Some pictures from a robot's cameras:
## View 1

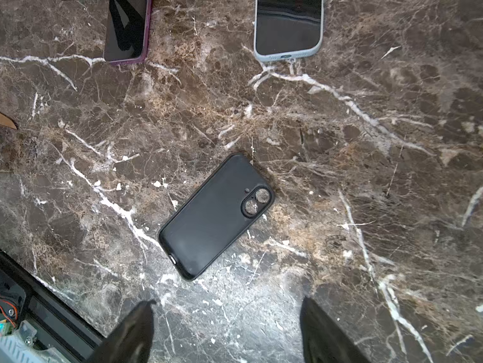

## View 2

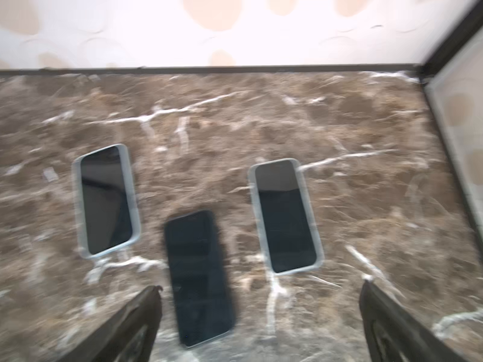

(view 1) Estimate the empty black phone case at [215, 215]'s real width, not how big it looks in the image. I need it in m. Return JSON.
{"result_m": 0.075}

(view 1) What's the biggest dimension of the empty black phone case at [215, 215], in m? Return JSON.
{"result_m": 0.151}

